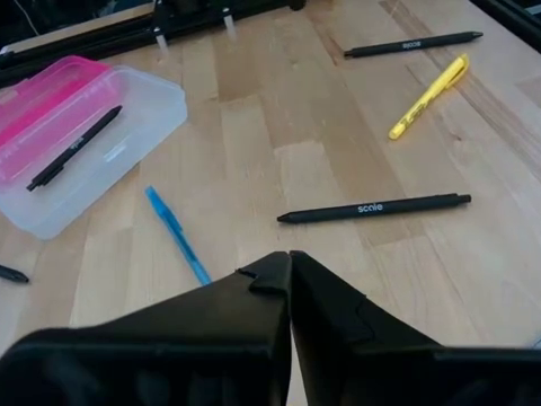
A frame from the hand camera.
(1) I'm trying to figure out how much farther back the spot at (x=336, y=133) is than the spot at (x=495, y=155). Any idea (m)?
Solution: ~0.047 m
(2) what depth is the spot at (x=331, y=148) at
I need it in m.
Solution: ~0.348 m
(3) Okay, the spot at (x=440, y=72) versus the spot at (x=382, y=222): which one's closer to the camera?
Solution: the spot at (x=382, y=222)
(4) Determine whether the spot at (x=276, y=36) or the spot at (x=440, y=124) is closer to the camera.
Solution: the spot at (x=440, y=124)
